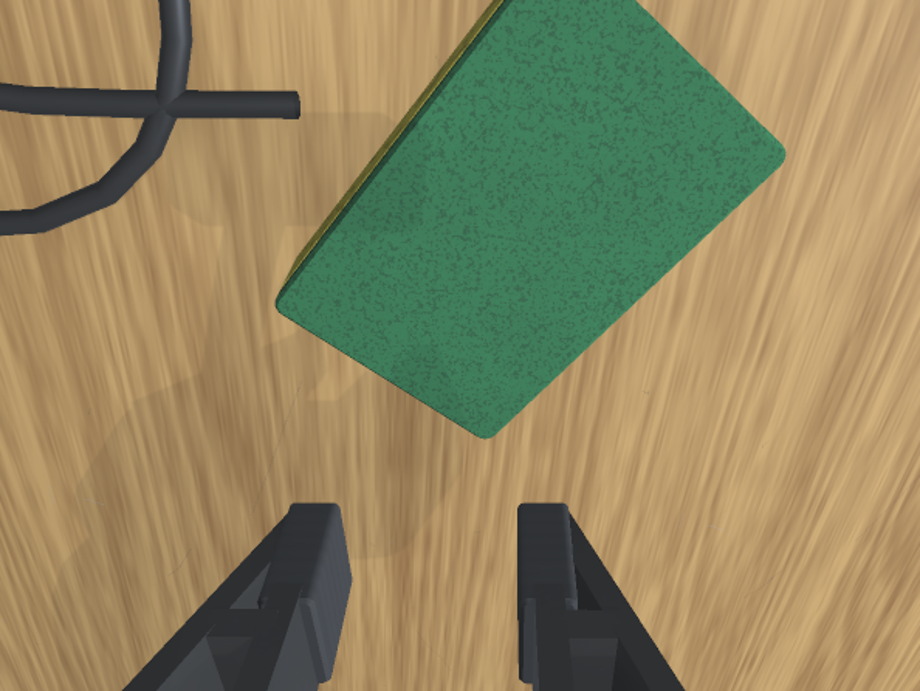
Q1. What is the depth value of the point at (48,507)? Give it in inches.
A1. ~10.2 in

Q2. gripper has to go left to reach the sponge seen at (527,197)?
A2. no

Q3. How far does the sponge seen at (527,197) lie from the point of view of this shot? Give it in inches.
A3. ~6.8 in

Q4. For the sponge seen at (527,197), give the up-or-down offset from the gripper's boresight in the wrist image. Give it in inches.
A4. 0.4 in up

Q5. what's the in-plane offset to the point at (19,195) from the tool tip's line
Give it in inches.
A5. 4.9 in to the left, 0.1 in up

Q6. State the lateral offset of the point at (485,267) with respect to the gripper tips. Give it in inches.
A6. 0.2 in to the right

